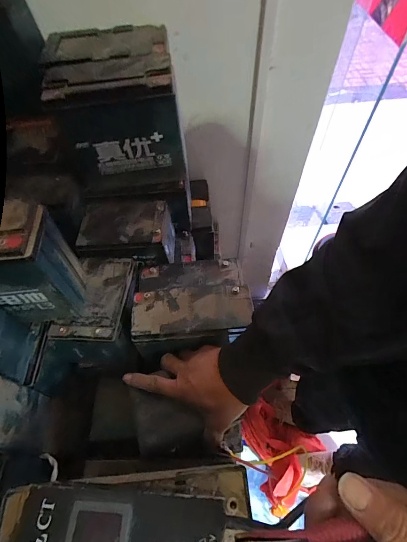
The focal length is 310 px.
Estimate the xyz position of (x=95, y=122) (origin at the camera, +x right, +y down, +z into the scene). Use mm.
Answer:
(-151, -207, 426)

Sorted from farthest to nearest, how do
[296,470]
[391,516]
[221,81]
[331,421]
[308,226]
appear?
[308,226] > [296,470] > [331,421] > [221,81] > [391,516]

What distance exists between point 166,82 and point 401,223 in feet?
1.070

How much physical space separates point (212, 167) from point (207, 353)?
1.642 feet

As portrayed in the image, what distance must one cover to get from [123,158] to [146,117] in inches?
3.12

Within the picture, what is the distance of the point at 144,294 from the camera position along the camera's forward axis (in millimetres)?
444

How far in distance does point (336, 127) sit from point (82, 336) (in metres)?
1.621

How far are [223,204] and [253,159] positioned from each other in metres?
0.164

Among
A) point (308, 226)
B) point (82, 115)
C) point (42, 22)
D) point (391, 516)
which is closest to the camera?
point (391, 516)

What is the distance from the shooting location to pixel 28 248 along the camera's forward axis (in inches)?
12.53

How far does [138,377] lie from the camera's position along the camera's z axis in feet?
1.393

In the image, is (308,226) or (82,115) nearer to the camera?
(82,115)

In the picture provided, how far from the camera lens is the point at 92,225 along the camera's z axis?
1.715 feet

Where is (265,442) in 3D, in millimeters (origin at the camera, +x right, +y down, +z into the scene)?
(217, 604, 1072)

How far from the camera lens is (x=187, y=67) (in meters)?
0.541

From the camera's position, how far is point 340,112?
1.431 m

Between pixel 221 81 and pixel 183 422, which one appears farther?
pixel 221 81

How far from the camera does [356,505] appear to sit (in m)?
0.184

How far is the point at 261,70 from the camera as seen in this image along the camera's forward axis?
0.544 metres

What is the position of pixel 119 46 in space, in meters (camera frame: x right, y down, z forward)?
(-0.121, -0.324, 0.440)

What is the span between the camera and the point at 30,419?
1.295 feet

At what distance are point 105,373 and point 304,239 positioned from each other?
66.77 inches
